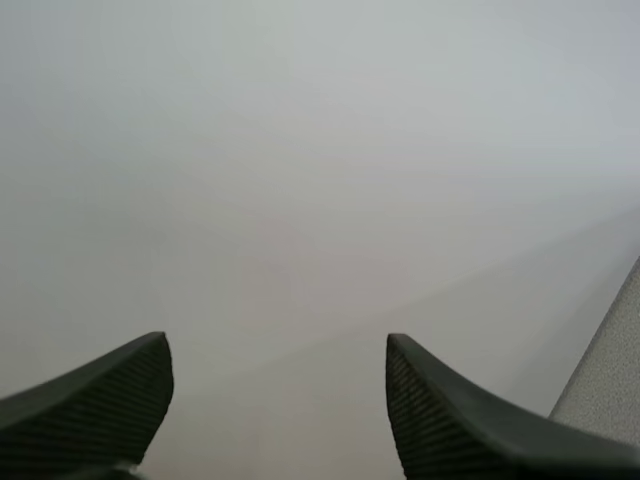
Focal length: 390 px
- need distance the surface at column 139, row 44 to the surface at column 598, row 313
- 510 mm
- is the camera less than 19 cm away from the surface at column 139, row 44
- nope
